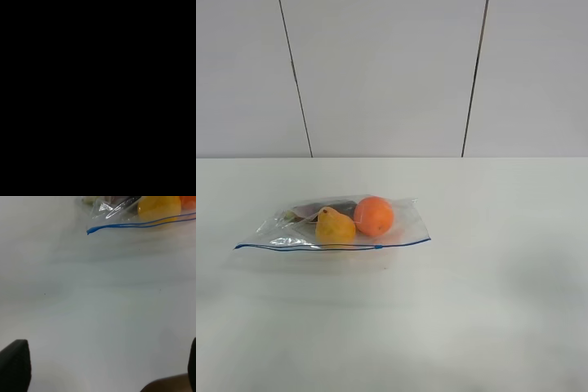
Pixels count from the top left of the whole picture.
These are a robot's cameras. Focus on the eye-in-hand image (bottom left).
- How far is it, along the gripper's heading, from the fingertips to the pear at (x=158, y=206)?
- 0.382 meters
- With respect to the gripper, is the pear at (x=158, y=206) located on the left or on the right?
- right
